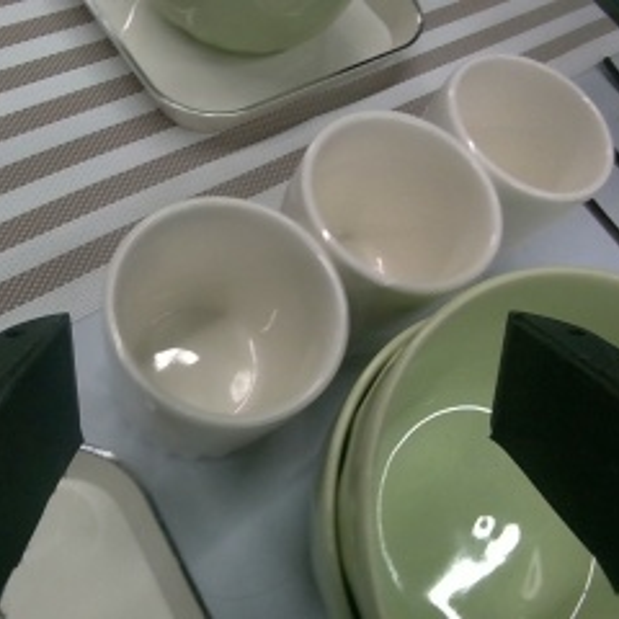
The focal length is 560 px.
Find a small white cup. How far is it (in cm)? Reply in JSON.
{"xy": [225, 303], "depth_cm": 19.7}
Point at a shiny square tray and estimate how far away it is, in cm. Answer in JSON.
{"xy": [215, 88], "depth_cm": 25.1}
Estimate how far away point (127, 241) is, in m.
0.140
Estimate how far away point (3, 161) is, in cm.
21.9
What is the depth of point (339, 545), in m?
0.124
